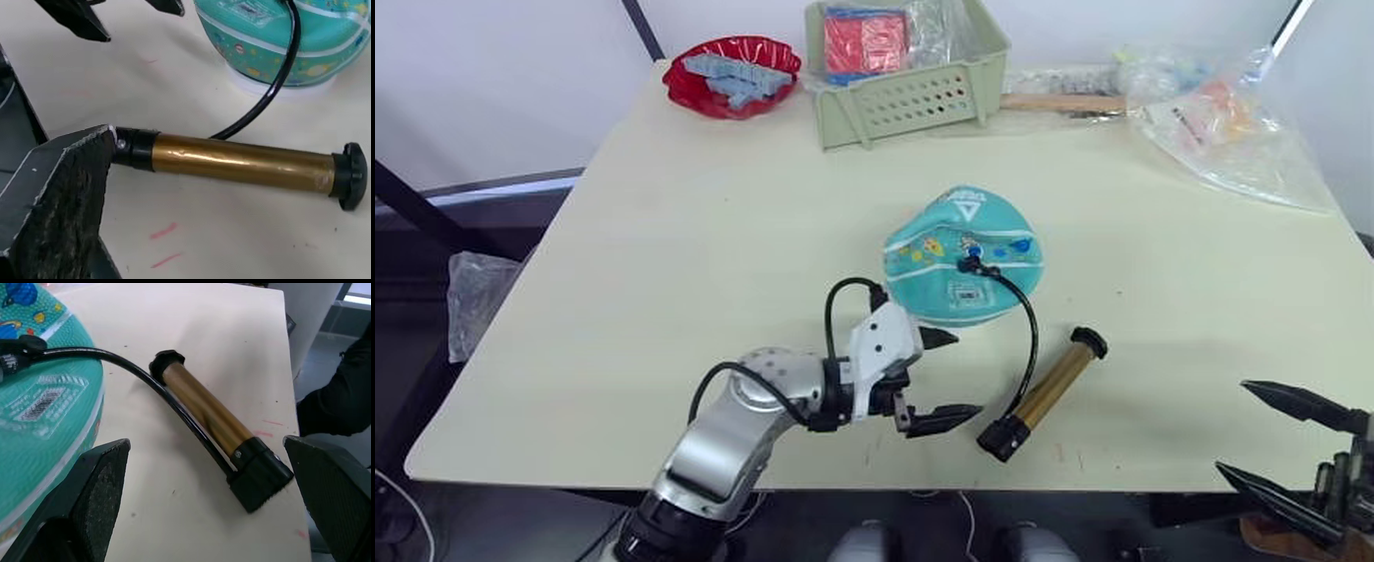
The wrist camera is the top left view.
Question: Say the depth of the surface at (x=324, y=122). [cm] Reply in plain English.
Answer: The depth of the surface at (x=324, y=122) is 33.0 centimetres.

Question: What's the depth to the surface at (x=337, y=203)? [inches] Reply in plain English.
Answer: From the viewpoint of this photo, the surface at (x=337, y=203) is 10.6 inches away.

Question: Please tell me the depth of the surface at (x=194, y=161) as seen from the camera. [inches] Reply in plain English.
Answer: The surface at (x=194, y=161) is at a depth of 10.9 inches.

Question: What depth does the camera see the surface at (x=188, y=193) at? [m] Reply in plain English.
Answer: The depth of the surface at (x=188, y=193) is 0.286 metres.

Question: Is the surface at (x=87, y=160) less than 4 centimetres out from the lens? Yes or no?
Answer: no

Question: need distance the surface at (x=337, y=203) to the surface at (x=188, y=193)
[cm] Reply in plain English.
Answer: The vector from the surface at (x=337, y=203) to the surface at (x=188, y=193) has a length of 10.5 centimetres.

